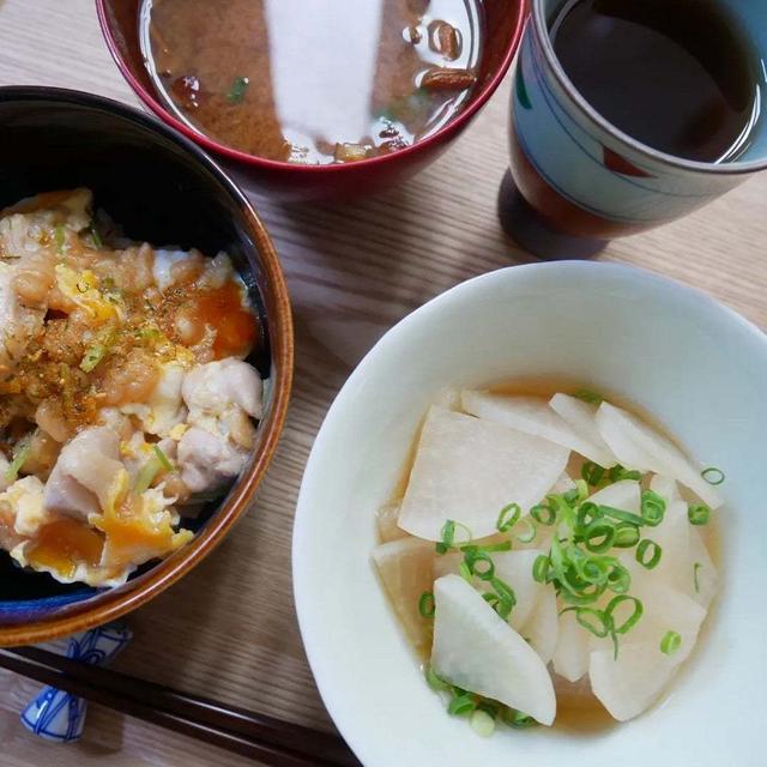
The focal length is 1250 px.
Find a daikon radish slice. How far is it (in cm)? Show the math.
Location: (475, 473)
Opposite edges: (403, 499), (565, 448)
Size in the image = sqrt((565 - 403)^2 + (499 - 448)^2) = 170 px
Physical size: about 5.2 cm
Distance from the camera = focal length * physical size / size in the image = 1250 * 5.2 / 170 = 38.2 cm
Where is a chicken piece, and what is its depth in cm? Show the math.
Location: (88, 475)
Opposite edges: (65, 513), (113, 430)
Size in the image = sqrt((113 - 65)^2 + (513 - 430)^2) = 96 px
Physical size: about 2.8 cm
Distance from the camera = focal length * physical size / size in the image = 1250 * 2.8 / 96 = 36.5 cm
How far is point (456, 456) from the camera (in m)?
0.39
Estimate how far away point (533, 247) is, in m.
0.45
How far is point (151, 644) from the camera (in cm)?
41.8
